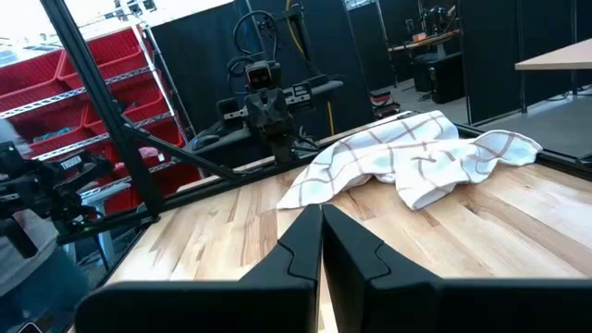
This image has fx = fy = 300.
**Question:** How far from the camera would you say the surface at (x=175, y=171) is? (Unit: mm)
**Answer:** The depth is 2414 mm.

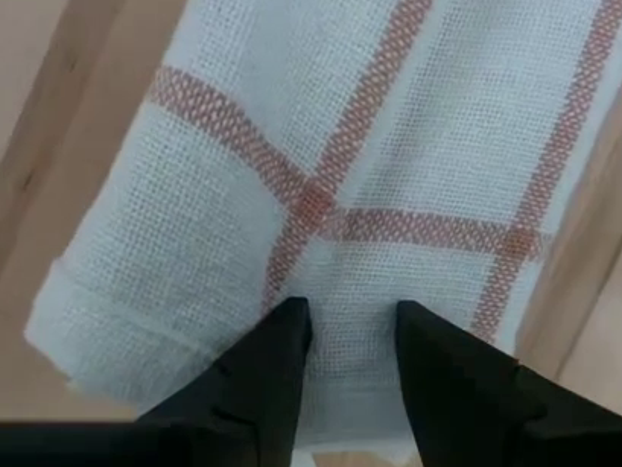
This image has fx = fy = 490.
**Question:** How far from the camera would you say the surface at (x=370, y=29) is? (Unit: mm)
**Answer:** The depth is 101 mm.

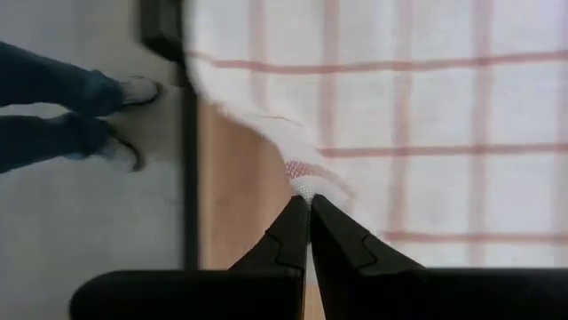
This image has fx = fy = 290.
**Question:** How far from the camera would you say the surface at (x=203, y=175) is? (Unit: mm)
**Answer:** The depth is 245 mm.

